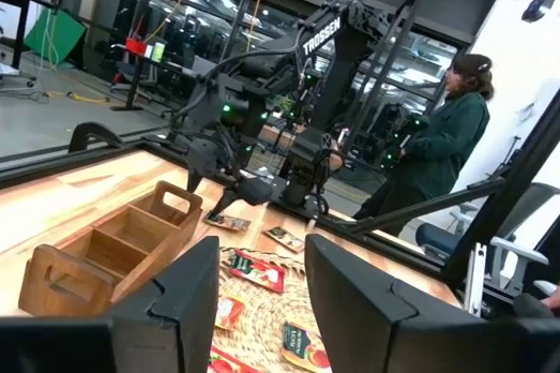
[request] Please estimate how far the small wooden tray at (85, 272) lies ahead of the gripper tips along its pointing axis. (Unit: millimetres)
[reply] The forward offset of the small wooden tray at (85, 272) from the gripper's fingertips along the gripper's axis is 130 millimeters.
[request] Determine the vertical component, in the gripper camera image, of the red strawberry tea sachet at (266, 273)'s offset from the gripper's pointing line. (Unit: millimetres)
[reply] The gripper's vertical error to the red strawberry tea sachet at (266, 273), expressed in its own frame, is 208 millimeters down.
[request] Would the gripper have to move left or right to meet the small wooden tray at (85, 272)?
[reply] The small wooden tray at (85, 272) lies to the gripper's left.
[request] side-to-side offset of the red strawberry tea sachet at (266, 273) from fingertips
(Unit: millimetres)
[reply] The horizontal offset in the image from the tool tip to the red strawberry tea sachet at (266, 273) is 34 millimeters right.
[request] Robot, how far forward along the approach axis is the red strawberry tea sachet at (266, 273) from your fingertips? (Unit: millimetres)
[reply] Looking down the gripper's axis, the fingertips are behind the red strawberry tea sachet at (266, 273) by 308 millimeters.
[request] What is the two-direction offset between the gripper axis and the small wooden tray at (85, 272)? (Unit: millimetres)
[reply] The alignment correction needed for the small wooden tray at (85, 272) in the tool frame is 123 millimeters left and 92 millimeters down.
